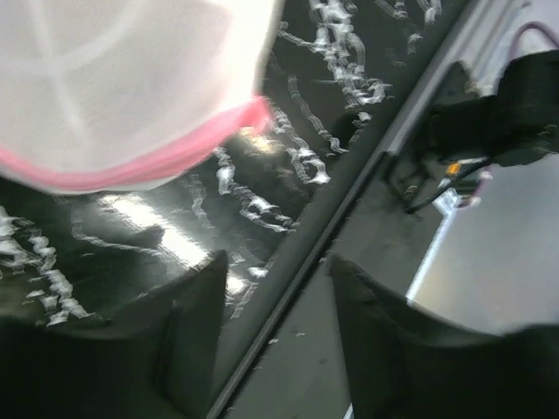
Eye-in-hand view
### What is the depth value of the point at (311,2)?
33.2 centimeters

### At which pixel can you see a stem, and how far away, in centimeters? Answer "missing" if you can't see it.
missing

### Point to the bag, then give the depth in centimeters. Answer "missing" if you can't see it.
(107,80), 10.9 centimeters

